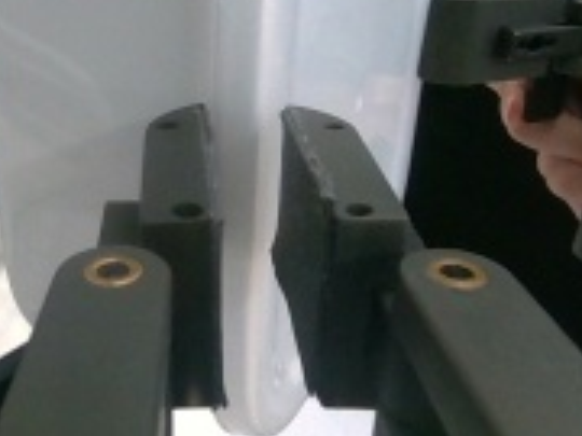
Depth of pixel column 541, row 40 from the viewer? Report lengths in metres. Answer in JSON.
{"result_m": 0.199}
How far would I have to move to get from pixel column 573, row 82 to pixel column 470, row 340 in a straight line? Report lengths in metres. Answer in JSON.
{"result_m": 0.196}
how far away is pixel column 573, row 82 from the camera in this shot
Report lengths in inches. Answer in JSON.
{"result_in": 9.4}
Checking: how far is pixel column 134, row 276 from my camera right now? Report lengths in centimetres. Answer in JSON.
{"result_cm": 7.1}
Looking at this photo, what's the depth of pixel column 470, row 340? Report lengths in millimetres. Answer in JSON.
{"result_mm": 65}
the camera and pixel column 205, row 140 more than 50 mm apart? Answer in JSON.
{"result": true}
